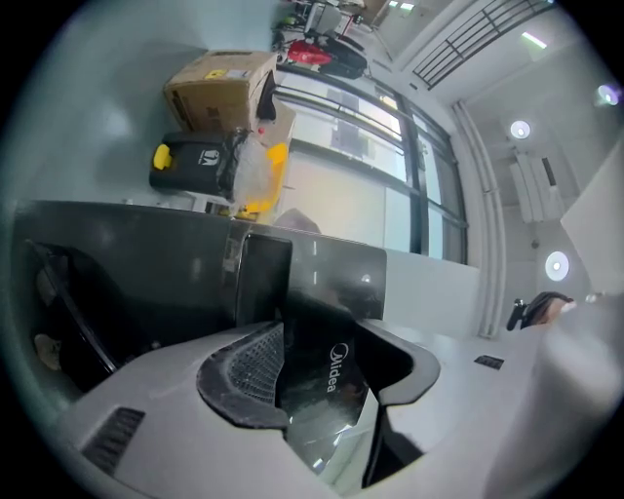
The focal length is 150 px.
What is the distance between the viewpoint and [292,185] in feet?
4.45

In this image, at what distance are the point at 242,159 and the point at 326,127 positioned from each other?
1454mm

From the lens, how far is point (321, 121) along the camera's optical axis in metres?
1.47

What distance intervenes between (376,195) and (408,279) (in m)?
1.02

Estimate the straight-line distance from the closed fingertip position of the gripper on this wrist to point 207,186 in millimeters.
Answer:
739

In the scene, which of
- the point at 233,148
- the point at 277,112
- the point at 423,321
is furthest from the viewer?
the point at 423,321

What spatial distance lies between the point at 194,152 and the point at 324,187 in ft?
3.79

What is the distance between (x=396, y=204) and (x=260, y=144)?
175.1 cm

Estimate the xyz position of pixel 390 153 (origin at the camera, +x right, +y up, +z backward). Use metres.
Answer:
(1.089, 1.325, -1.785)

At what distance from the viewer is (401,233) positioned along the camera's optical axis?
5.724 feet

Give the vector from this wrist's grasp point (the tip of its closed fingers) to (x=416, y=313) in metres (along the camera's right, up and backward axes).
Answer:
(1.101, -0.680, -1.229)

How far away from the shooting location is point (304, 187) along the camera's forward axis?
4.558ft

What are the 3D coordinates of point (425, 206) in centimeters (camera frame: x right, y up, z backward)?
(159.4, 57.1, -179.9)

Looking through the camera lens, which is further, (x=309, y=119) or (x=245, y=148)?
(x=309, y=119)

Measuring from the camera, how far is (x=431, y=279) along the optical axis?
143.1cm

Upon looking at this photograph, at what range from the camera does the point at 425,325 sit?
138.4 centimetres

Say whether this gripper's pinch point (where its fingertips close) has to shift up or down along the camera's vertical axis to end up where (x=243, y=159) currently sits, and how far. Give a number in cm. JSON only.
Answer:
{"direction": "up", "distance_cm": 43.4}

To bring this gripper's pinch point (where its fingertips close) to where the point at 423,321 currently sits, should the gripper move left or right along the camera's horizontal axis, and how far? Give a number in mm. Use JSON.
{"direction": "right", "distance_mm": 1251}

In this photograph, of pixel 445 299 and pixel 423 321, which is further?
pixel 445 299

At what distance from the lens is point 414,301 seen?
1333 mm

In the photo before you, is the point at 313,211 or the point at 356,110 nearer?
the point at 313,211

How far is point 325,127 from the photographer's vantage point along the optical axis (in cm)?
147.5

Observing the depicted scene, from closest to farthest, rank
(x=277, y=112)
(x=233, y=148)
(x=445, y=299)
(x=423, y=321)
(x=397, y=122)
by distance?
(x=233, y=148), (x=277, y=112), (x=423, y=321), (x=445, y=299), (x=397, y=122)

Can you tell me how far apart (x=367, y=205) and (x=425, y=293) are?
47.67 inches

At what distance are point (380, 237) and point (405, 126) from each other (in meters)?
2.18

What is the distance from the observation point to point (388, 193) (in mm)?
1725

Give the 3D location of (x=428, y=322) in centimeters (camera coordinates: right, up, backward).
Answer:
(136.8, -91.7, -140.2)
